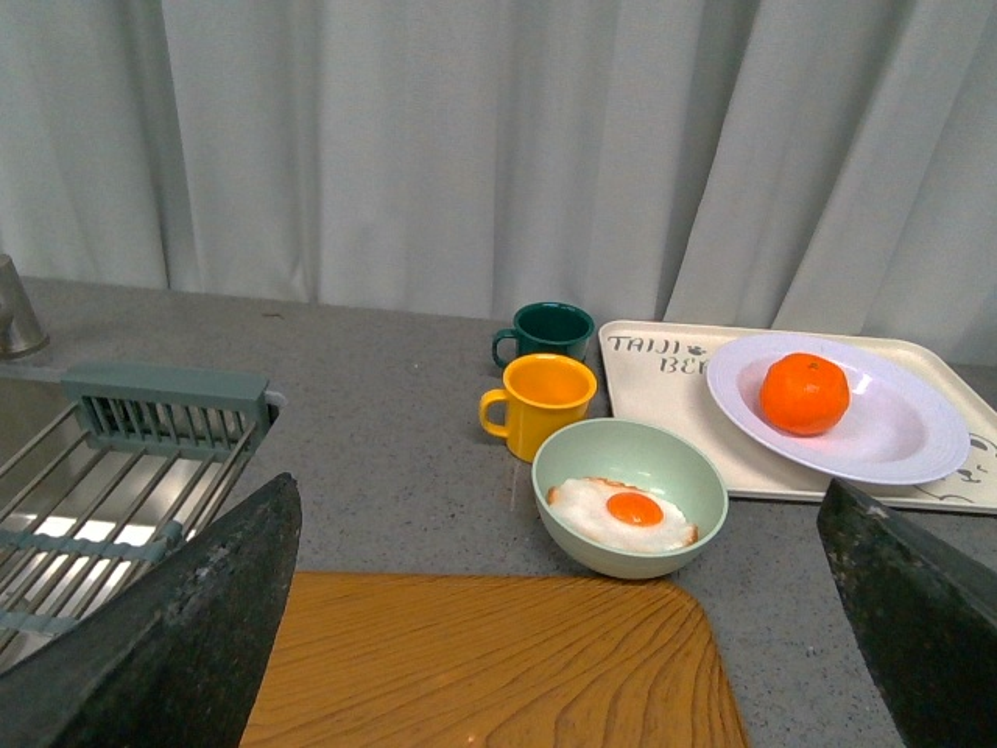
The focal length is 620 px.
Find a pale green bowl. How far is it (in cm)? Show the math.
Pixel: (630, 496)
Endpoints: (561, 430), (691, 560)
Size in the image = √((691 - 561)² + (560 - 430)²) = 184 px
Actual size ≈ 13.6 cm
Distance = focal length · actual size / size in the image = 620 · 13.6 / 184 = 45.8 cm
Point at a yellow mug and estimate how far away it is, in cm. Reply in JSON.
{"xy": [542, 404], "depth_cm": 48.9}
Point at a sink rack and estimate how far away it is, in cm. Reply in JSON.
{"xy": [111, 483], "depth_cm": 54.0}
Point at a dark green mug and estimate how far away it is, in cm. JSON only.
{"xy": [553, 334], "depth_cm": 61.8}
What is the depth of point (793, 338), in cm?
67.0
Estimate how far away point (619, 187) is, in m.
0.637
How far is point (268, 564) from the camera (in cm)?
8.6
